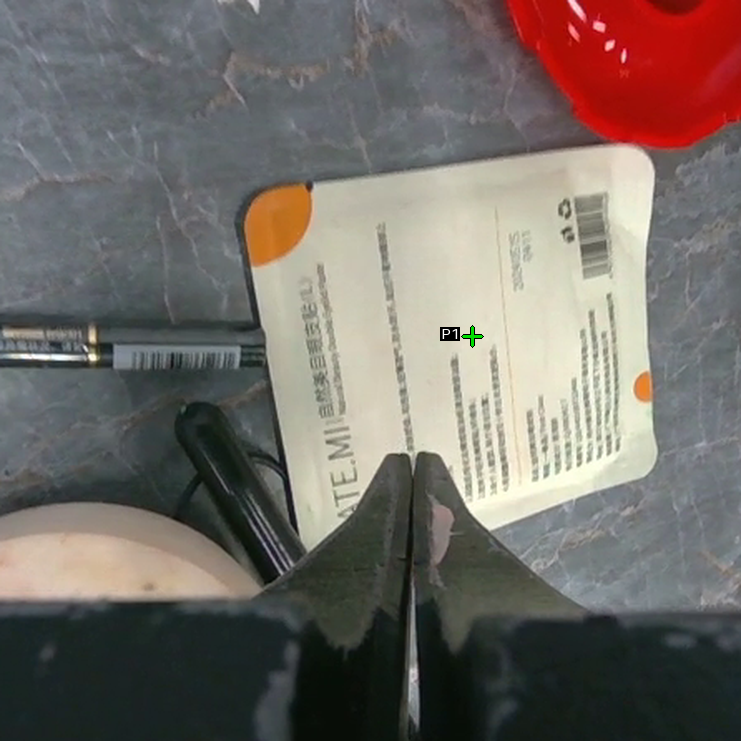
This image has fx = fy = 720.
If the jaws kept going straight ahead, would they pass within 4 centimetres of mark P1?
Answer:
Yes
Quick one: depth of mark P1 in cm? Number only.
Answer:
19.1
